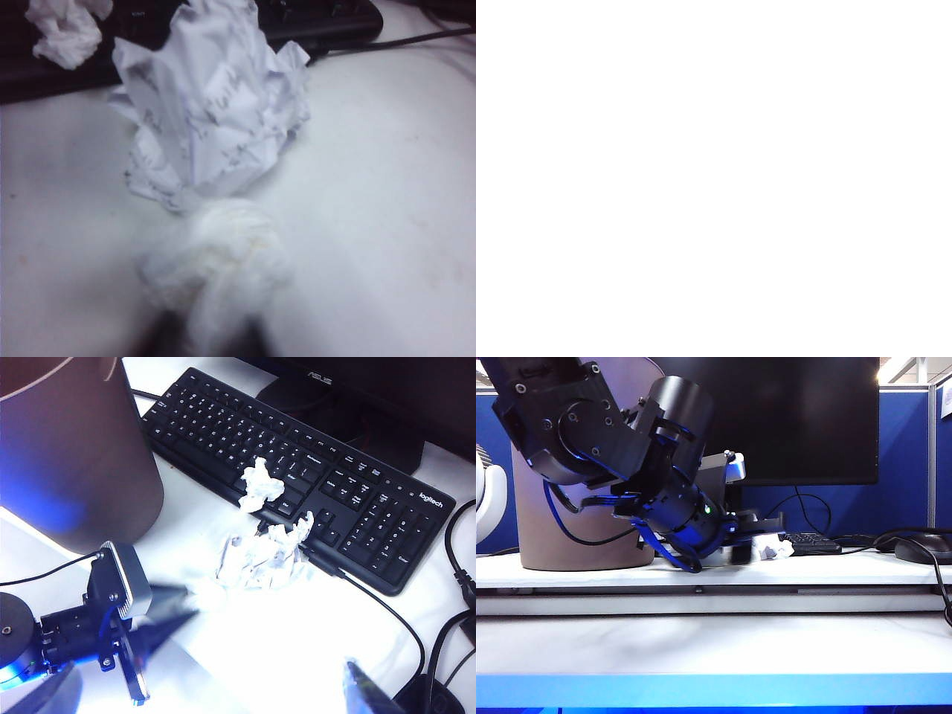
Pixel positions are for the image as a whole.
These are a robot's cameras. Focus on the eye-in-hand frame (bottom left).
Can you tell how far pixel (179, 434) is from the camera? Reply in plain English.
Somewhere near 51.2 centimeters.
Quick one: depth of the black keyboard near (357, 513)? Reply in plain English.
The camera is 42.7 centimeters from the black keyboard near (357, 513).
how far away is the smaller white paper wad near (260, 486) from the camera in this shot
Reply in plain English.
Roughly 42.2 centimeters from the viewpoint.
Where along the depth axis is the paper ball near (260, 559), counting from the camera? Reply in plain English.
Somewhere near 42.7 centimeters.
